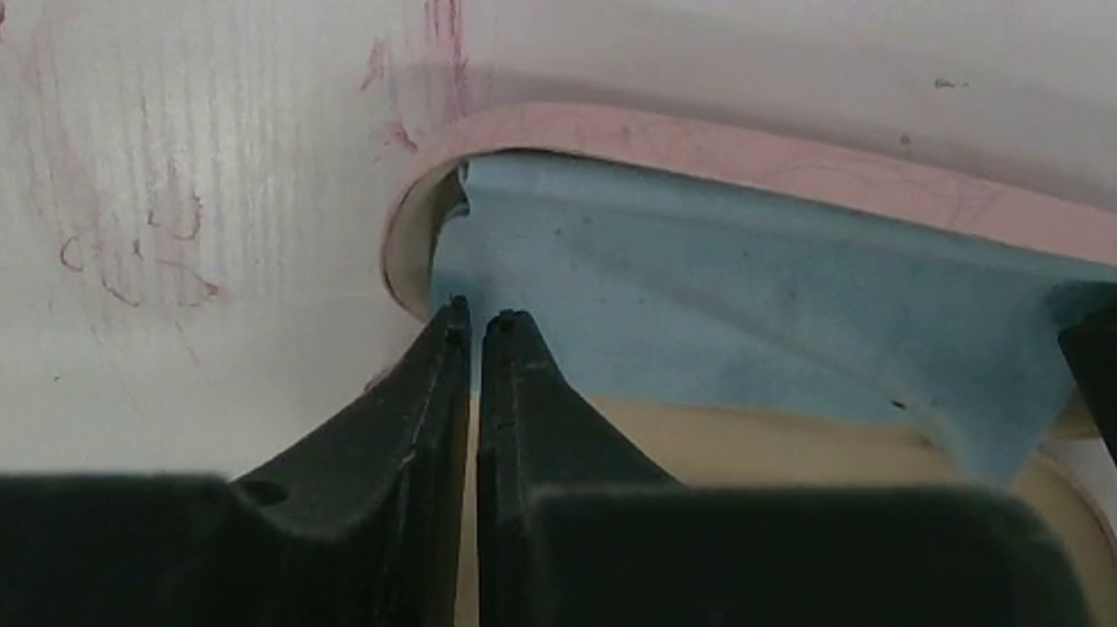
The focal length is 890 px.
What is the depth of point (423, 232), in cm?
16.5
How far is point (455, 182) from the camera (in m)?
0.16
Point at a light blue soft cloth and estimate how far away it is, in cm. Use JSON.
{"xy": [670, 287], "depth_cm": 16.3}
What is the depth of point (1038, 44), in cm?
16.4
